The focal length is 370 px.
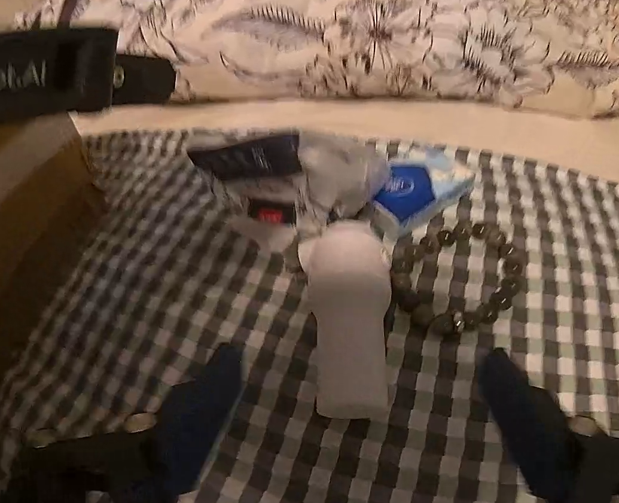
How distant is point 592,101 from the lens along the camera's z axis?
0.922ft

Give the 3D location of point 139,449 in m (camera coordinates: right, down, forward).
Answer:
(-0.039, 0.043, 0.067)

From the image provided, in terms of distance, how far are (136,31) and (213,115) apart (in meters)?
0.16

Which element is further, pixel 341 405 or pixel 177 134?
pixel 177 134

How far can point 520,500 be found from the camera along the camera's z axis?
116 millimetres

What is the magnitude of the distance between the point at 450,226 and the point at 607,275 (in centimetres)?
11.2

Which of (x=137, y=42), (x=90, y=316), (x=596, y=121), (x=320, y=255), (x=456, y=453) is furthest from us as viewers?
(x=137, y=42)

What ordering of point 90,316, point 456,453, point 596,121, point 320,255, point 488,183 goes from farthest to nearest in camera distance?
point 596,121 > point 488,183 > point 90,316 > point 320,255 > point 456,453

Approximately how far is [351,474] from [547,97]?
1.243 ft

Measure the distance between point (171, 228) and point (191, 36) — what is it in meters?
0.23

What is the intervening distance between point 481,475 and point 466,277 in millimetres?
114

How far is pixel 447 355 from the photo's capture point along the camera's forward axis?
0.18m

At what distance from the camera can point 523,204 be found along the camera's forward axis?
8.89 inches

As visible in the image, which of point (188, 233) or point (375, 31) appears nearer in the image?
point (188, 233)

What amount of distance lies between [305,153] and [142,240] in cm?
16.5

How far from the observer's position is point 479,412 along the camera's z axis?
0.15 meters

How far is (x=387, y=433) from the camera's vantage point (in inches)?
6.09

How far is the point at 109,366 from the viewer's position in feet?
0.64

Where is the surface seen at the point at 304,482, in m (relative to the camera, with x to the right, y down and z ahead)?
(-0.006, 0.104, 0.144)

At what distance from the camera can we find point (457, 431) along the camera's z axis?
148 mm

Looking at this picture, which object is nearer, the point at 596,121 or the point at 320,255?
the point at 320,255

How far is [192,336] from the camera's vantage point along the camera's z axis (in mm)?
204

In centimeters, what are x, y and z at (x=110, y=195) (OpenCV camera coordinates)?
(-19.2, -5.2, 31.4)
